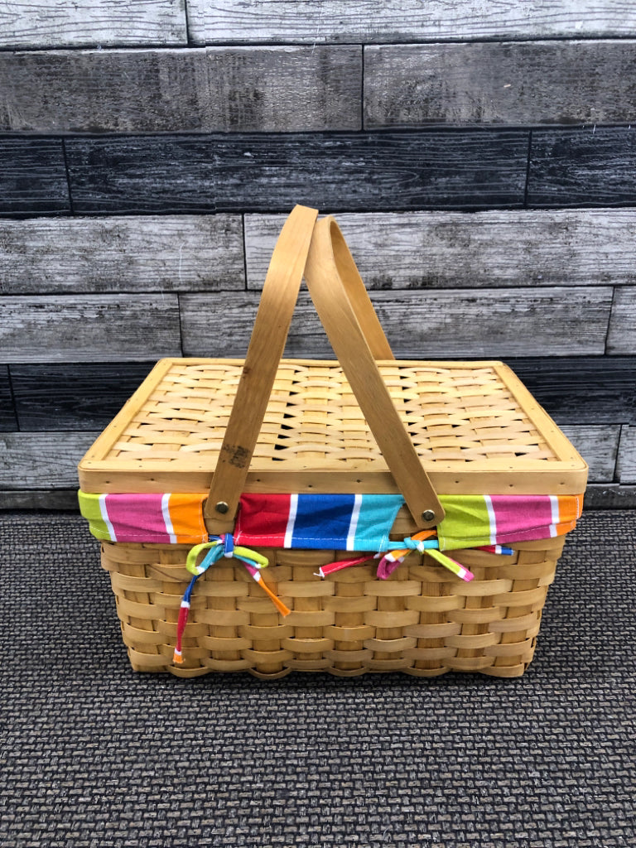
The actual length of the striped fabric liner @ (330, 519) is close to 372 millimetres.
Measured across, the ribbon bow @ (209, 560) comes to 85 millimetres.
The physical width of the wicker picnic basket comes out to 393 millimetres.
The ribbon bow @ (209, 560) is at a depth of 719 millimetres.
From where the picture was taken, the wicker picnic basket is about 733 millimetres away.
